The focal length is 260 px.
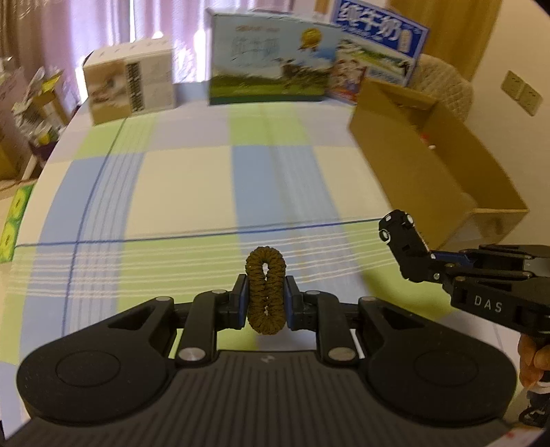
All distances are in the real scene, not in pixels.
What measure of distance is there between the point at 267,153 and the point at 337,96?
0.332 metres

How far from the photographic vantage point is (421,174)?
30.8 cm

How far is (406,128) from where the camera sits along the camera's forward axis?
328mm

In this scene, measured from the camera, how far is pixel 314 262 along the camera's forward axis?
31.3 centimetres

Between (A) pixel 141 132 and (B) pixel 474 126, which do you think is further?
(B) pixel 474 126

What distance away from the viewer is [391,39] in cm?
43.6

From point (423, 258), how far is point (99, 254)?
1.151ft

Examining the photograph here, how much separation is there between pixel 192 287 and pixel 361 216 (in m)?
0.259

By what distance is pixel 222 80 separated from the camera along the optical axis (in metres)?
0.461

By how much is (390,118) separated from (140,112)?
47.4cm

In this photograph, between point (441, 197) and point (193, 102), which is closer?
point (441, 197)

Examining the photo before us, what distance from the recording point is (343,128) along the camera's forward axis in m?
0.521

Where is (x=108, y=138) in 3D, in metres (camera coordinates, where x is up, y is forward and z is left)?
(0.152, 0.401, 0.300)

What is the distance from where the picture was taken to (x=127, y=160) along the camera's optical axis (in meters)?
0.374

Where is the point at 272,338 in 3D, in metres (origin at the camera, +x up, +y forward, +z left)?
(-0.124, 0.248, -0.005)

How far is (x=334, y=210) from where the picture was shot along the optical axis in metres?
0.370

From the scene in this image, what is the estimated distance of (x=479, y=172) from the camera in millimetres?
374

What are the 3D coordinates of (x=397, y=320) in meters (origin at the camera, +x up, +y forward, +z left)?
(-0.037, 0.080, -0.047)

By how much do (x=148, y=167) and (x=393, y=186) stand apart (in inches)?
15.55

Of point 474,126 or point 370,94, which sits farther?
point 474,126

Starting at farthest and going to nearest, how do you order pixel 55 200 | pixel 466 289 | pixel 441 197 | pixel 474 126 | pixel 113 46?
pixel 474 126, pixel 113 46, pixel 55 200, pixel 441 197, pixel 466 289

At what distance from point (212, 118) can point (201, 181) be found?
0.586 feet

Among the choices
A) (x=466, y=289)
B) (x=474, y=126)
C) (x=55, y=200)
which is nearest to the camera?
(x=466, y=289)
